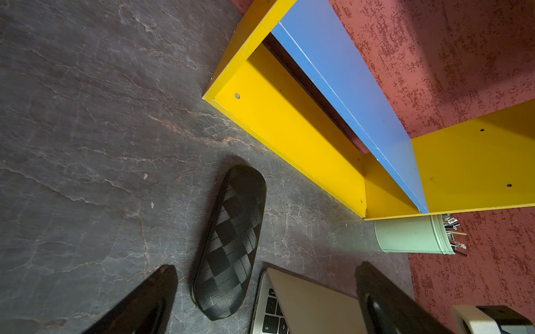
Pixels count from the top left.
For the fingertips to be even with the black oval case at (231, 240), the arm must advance 0.084 meters.
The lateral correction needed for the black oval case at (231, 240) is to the left.
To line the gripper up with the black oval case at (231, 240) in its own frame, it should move 0.037 meters to the left and 0.070 meters down.
